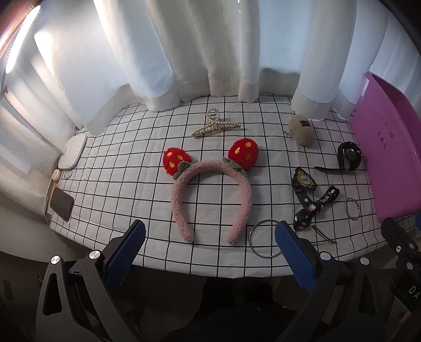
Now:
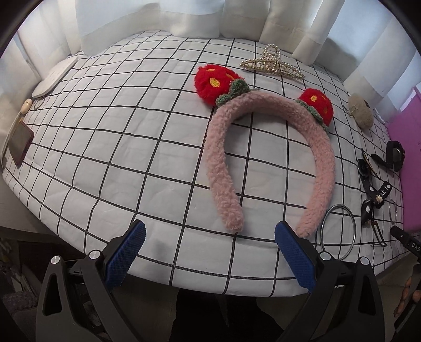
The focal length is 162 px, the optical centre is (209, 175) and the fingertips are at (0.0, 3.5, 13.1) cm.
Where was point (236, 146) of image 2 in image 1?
[190, 197]
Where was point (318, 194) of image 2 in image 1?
[239, 217]
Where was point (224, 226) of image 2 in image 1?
[183, 239]
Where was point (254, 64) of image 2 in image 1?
[202, 130]
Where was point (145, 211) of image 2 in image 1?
[152, 237]
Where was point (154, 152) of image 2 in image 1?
[151, 208]
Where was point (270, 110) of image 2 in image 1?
[208, 169]
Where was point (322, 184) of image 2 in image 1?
[241, 210]
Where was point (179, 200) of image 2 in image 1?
[165, 230]
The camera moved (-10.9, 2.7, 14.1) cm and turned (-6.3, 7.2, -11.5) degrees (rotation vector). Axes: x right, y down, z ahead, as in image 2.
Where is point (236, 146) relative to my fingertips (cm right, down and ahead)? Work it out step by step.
Same point in image 1: (190, 197)
Lens distortion: small
With the camera's turn undone = (190, 197) rotated by (6.3, -7.2, 11.5) degrees = (167, 173)
Parallax in x = 167 - 236 = -69 px
Pixels from centre = 167 - 209 = -42 px
Depth = (focal length * move right - pixels from centre * move ahead) / parallax = (162 * (-10.9) - (-42) * 14.1) / (-69) = (-1765.8 - (-592.2)) / (-69) = -1173.6 / (-69) = 17.0 cm
Right of the camera = (x - centre x) * depth / focal length = (236 - 209) * 17.0 / 162 = 2.8 cm
Down from the camera = (y - centre y) * depth / focal length = (146 - 175) * 17.0 / 162 = -3.0 cm
Offset = (right, down, depth) - fingertips = (2.8, -3.0, 17.0) - (0.0, 3.5, 13.1) = (2.8, -6.5, 3.9) cm
Between the fingers? no
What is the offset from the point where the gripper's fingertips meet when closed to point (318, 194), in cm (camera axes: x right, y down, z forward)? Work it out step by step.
Same point in image 1: (239, 217)
Lens distortion: too large to triangulate
Estimated depth: about 13.8 cm
Right of the camera: about 11.2 cm
Down from the camera: about 2.0 cm
Offset = (right, down, depth) - fingertips = (11.2, 2.0, 13.8) - (0.0, 3.5, 13.1) = (11.2, -1.5, 0.7) cm
Between the fingers? no
